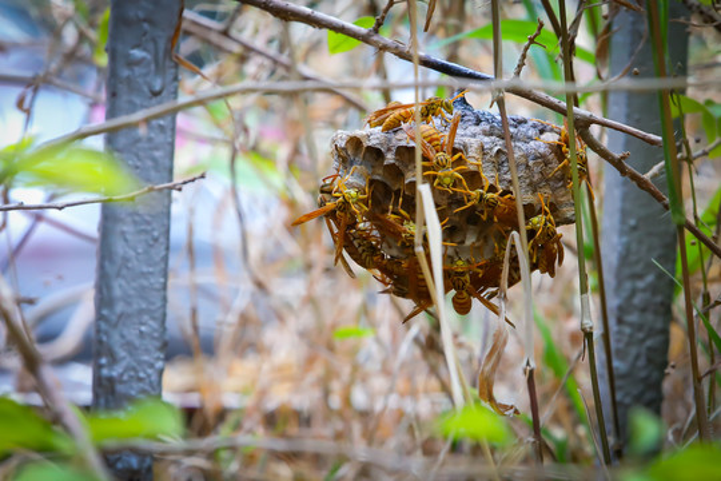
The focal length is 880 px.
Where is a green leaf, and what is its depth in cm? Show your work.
Position in the image: (518, 36)
Endpoints: (437, 42), (594, 55)
Size in pixels = sqrt((594 - 437)**2 + (55 - 42)**2) = 158 px
Actual size ~ 7.0 cm
Depth = focal length * actual size / size in pixels = 880 * 7.0 / 158 = 39.0 cm
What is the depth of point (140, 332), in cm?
37.8
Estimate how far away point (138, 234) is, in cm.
37.7
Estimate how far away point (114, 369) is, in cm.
37.4
